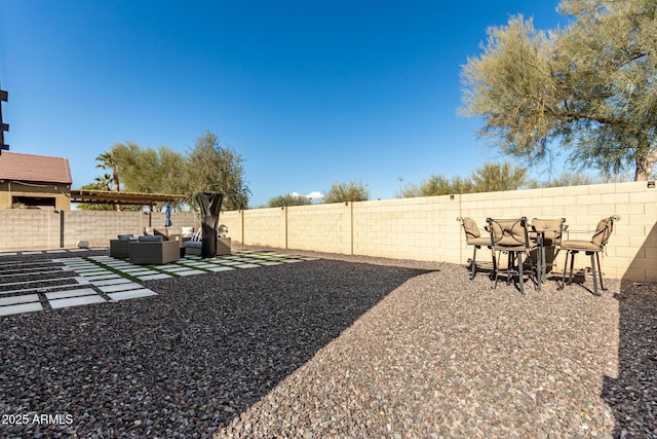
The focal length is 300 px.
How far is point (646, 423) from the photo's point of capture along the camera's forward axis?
1.51m

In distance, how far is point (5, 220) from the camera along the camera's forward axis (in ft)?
38.2

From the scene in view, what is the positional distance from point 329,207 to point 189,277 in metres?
5.59

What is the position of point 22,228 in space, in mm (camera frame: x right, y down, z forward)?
(-12288, 371, 12008)

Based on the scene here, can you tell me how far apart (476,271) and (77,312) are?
6430 millimetres

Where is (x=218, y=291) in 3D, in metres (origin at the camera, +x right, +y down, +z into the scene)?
(-1.69, 1.10, 4.59)

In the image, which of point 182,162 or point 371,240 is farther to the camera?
point 182,162

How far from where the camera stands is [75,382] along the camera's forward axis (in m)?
1.91

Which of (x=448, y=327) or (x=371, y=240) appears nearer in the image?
(x=448, y=327)

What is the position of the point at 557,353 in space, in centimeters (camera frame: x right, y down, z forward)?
(176, 102, 229)

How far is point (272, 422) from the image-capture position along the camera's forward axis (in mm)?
1562

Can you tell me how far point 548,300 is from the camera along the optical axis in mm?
3818

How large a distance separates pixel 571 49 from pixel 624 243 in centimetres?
464

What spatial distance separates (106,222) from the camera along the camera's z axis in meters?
13.9

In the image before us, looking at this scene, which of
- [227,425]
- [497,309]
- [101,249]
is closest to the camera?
[227,425]

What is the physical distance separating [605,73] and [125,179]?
2587cm

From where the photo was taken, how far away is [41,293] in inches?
175

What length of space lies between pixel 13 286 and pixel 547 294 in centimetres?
832

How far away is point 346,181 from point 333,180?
95 centimetres

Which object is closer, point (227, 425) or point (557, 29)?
point (227, 425)

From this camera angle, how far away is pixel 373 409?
65.2 inches

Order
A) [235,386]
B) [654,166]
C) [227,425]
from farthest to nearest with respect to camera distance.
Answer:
[654,166]
[235,386]
[227,425]

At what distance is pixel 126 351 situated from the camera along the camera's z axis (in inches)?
94.8
